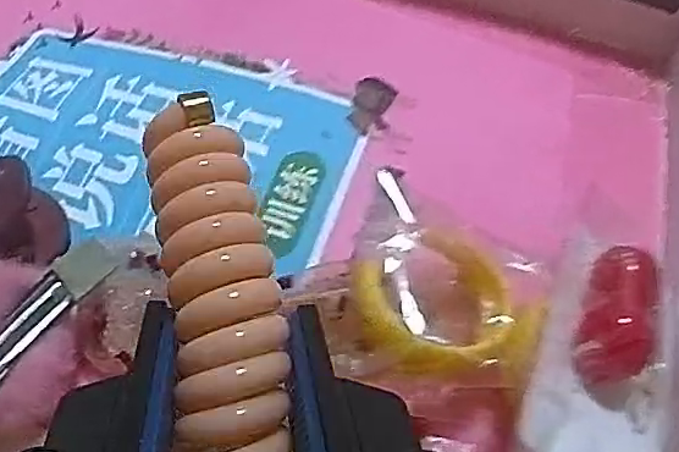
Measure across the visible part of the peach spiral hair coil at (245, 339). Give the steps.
True size ≈ 1.6 cm
Endpoints: (179, 346), (288, 335)
Size in the image = √((288 − 179)² + (346 − 335)²) = 110 px
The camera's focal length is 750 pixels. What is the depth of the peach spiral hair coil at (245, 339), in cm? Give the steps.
Depth = focal length × true size ÷ size in the image = 750 × 1.6 ÷ 110 = 10.9 cm
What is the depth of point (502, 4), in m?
0.247
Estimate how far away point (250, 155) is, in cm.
21.2
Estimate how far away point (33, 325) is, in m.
0.154
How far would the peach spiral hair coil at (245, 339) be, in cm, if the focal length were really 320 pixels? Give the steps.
Depth = focal length × true size ÷ size in the image = 320 × 1.6 ÷ 110 = 4.7 cm
